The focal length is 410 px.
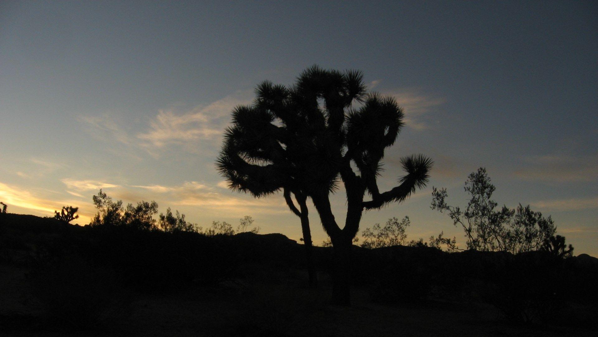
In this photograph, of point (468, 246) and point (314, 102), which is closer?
point (314, 102)

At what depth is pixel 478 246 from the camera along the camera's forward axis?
54.5 ft

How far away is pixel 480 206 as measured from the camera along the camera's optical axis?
659 inches

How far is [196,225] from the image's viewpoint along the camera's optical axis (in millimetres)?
26969

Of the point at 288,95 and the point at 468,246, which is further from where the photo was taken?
the point at 468,246

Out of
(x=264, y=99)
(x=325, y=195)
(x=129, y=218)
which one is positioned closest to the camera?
(x=325, y=195)

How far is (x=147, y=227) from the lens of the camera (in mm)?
15625

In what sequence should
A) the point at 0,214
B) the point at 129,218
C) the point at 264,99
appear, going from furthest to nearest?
the point at 129,218 > the point at 0,214 > the point at 264,99

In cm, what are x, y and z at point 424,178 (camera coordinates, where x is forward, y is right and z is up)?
(1279, 389, -32)

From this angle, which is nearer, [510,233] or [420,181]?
[420,181]

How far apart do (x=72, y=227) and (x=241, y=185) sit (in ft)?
22.9

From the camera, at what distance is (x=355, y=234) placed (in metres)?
12.6

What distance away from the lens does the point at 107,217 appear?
21.6 m

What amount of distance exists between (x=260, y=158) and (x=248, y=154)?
498 mm

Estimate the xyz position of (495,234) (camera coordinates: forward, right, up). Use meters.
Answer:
(16.38, 7.83, -2.61)

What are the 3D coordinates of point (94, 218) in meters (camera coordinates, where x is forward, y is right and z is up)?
(22.89, -11.36, -2.78)

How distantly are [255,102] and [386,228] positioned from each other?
1583cm

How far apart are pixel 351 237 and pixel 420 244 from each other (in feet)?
23.7

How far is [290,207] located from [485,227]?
7.91 meters

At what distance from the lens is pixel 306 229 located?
54.4 ft

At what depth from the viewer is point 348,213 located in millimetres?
12781

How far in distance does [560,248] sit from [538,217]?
1.82 meters

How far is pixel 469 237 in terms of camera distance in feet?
55.9
